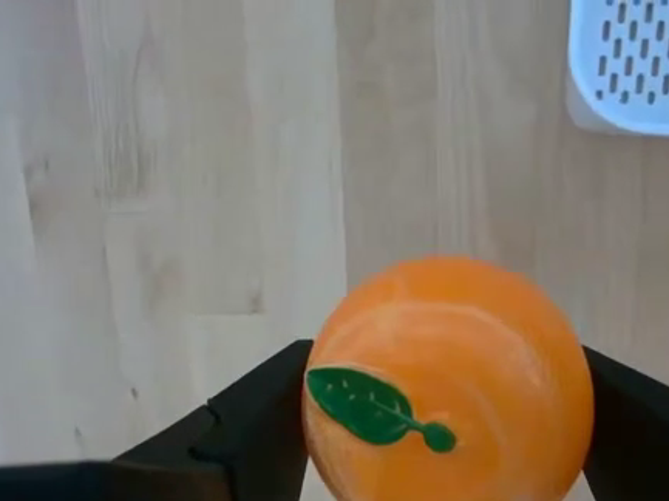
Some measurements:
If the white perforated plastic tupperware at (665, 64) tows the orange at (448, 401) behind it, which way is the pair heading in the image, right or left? Right.
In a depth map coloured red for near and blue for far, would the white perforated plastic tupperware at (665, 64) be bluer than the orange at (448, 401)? Yes.
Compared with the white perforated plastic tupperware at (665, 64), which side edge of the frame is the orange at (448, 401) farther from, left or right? Right.
